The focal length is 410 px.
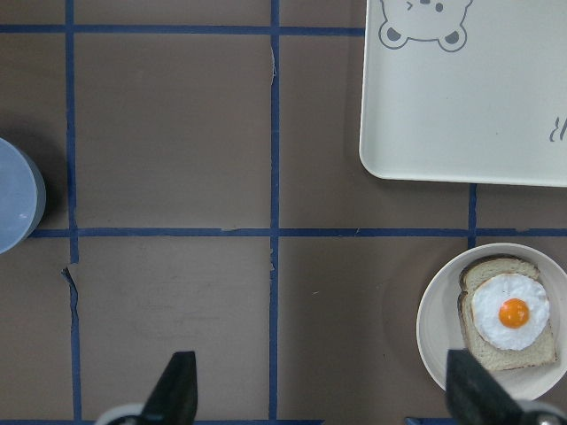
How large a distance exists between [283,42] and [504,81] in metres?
0.266

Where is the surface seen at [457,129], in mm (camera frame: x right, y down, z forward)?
(205, -101, 490)

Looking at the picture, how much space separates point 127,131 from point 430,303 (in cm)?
41.2

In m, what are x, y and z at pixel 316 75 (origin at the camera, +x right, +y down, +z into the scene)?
(0.036, -0.164, 0.485)

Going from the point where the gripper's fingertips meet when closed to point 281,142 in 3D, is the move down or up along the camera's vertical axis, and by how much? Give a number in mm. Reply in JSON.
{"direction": "up", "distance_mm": 143}

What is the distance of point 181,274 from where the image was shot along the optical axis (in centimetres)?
49.4

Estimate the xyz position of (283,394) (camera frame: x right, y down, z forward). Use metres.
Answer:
(-0.003, 0.221, 0.504)

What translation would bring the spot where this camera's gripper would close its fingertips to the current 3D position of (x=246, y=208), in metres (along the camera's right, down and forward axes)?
(-0.059, -0.064, 0.331)

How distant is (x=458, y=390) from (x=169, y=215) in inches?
16.12

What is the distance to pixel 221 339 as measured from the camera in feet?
1.637

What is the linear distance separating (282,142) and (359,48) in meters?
0.143

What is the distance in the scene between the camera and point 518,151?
1.615ft

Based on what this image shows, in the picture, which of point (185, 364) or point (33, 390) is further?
point (33, 390)

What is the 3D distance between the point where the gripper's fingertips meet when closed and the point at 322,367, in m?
0.369

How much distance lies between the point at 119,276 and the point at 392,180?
0.348 metres

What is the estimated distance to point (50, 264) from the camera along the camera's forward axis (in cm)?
48.9

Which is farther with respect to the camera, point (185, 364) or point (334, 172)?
point (334, 172)

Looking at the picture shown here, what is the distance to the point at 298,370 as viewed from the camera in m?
0.503

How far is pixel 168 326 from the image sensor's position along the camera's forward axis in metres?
0.496

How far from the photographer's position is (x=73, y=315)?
0.493 m

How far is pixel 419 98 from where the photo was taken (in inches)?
19.16

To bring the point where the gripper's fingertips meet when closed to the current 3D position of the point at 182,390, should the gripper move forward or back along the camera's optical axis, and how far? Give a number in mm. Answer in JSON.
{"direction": "back", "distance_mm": 32}

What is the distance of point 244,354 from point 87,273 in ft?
0.699

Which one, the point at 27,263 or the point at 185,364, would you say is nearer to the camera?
the point at 185,364

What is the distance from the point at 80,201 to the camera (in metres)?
0.486
